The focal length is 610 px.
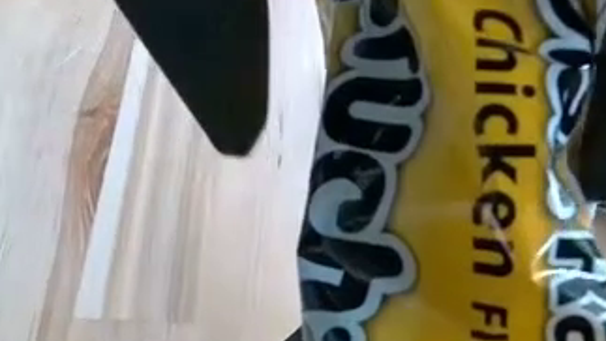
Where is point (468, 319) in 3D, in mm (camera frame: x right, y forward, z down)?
(18, 64, 16)

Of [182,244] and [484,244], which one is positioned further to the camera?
[182,244]

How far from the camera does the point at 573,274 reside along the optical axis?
6.3cm

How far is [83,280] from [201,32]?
0.510 ft

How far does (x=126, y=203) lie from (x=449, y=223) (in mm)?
179

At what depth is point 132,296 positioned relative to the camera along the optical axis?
0.208 metres

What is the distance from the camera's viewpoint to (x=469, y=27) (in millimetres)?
70

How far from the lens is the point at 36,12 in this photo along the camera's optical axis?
27.8 centimetres

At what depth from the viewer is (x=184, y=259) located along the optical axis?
214 millimetres

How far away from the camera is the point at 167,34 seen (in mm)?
81

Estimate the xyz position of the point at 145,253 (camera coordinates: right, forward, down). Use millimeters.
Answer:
(-54, 216, 29)

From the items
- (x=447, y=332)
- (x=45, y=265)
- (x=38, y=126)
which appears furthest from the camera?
(x=38, y=126)

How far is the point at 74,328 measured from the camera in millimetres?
204

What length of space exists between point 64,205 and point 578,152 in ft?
0.645

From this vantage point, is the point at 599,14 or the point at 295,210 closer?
the point at 599,14

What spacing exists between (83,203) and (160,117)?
4.4 centimetres

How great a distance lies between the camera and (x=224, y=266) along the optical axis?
21.1 centimetres

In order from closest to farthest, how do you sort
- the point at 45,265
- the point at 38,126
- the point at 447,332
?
the point at 447,332 → the point at 45,265 → the point at 38,126

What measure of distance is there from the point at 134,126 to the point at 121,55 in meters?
0.037

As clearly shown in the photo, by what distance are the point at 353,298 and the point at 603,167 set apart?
0.116 feet

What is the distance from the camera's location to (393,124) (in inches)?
2.85

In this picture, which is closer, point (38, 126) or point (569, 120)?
point (569, 120)

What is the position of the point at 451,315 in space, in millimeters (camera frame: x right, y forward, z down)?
(16, 65, 16)
